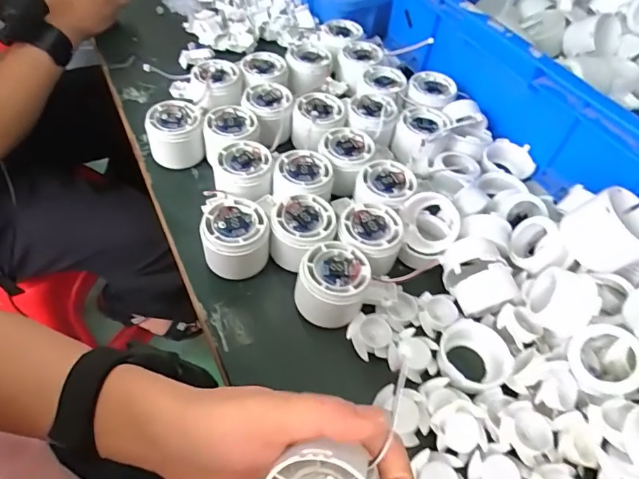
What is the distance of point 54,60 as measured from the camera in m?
0.55

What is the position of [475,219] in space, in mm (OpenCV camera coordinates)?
(142, -18, 417)

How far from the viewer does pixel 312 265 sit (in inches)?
14.34

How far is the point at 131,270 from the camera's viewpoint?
651mm

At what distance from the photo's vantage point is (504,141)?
516mm

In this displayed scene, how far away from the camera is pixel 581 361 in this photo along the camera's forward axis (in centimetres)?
34.8

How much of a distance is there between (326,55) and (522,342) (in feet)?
1.29

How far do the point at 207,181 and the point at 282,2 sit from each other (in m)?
0.37

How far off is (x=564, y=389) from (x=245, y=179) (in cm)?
31.4

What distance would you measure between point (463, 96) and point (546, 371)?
1.085 ft

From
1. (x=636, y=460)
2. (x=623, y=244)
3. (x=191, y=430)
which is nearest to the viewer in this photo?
(x=191, y=430)

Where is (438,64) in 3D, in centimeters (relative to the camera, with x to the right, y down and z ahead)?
(15.4, -22.7, 58.4)

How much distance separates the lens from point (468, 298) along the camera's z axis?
38.7cm

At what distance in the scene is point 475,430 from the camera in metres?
0.33

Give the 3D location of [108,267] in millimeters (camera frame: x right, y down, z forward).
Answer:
(-311, 41, 647)

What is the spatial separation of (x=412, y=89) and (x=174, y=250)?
0.33m

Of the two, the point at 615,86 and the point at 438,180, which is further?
the point at 615,86

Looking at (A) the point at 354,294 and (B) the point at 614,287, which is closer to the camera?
(A) the point at 354,294

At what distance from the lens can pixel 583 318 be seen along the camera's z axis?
35.1cm

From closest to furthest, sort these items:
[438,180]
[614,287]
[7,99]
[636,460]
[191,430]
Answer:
[191,430] < [636,460] < [614,287] < [438,180] < [7,99]

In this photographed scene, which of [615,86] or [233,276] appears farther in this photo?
[615,86]

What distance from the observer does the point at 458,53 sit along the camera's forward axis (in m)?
0.55

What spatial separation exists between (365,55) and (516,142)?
0.21m
